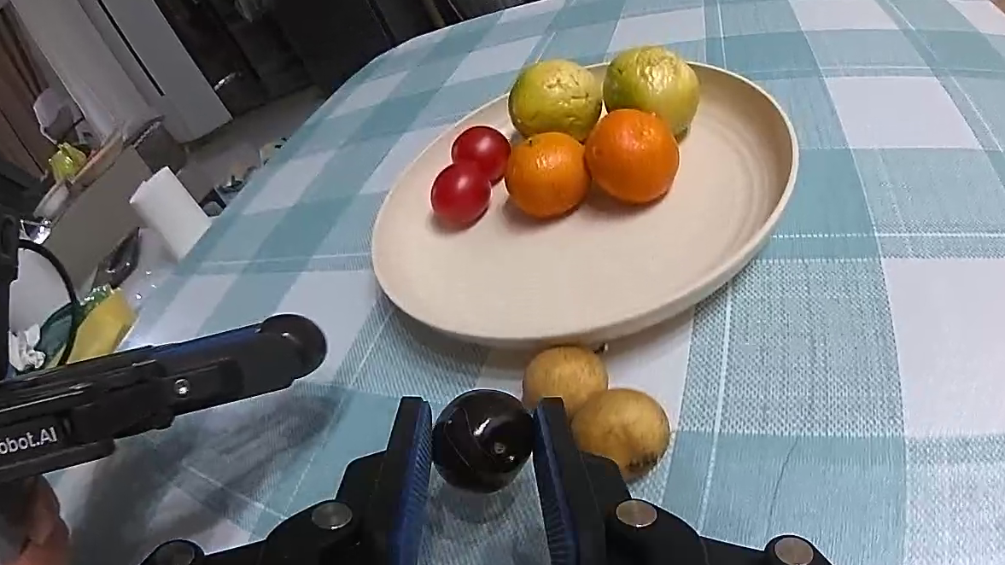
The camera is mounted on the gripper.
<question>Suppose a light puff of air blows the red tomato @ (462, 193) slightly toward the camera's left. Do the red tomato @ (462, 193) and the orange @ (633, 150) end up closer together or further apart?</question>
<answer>Further apart.</answer>
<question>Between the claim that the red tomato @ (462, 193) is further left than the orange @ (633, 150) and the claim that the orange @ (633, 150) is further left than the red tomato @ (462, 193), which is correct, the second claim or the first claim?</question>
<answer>The first claim.</answer>
